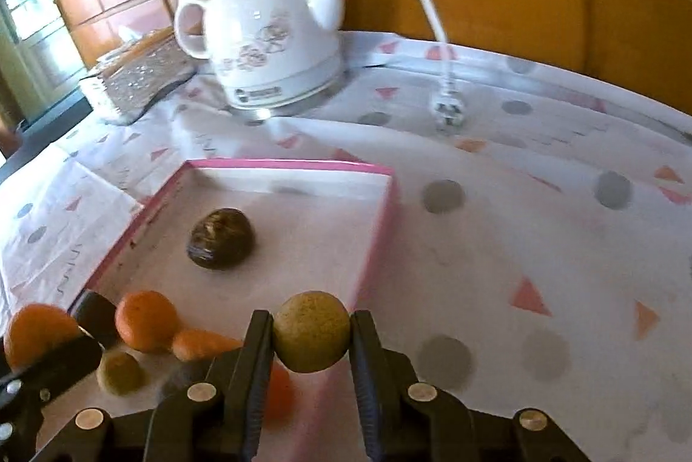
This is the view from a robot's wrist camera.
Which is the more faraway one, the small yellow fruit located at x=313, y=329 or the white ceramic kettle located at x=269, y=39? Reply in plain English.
Of the small yellow fruit located at x=313, y=329 and the white ceramic kettle located at x=269, y=39, the one farther from the camera is the white ceramic kettle.
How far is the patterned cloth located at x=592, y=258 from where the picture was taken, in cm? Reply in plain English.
In camera coordinates, the patterned cloth located at x=592, y=258 has a depth of 18.7 centimetres.
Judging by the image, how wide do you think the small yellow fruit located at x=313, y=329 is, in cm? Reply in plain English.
The small yellow fruit located at x=313, y=329 is roughly 2.4 centimetres across.
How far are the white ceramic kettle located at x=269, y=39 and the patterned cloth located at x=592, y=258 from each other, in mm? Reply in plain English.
The distance of the white ceramic kettle located at x=269, y=39 from the patterned cloth located at x=592, y=258 is about 336 millimetres.
